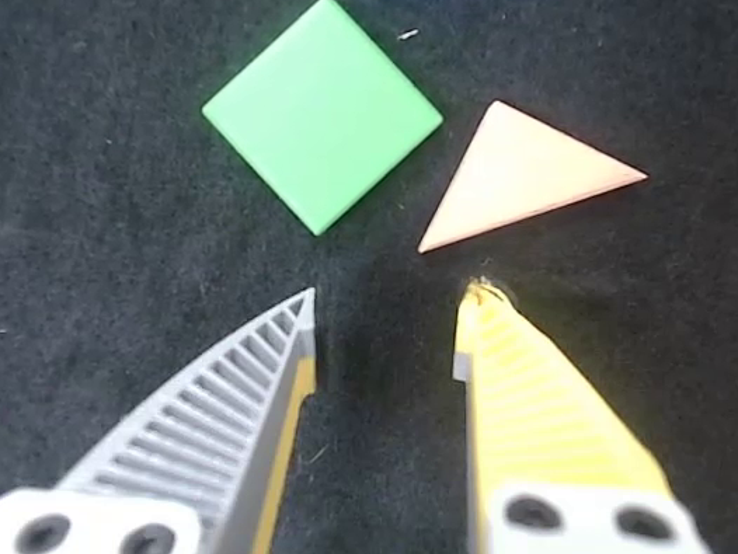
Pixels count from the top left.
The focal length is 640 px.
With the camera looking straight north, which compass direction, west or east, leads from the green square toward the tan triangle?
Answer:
east
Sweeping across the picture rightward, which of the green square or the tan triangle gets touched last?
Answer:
the tan triangle
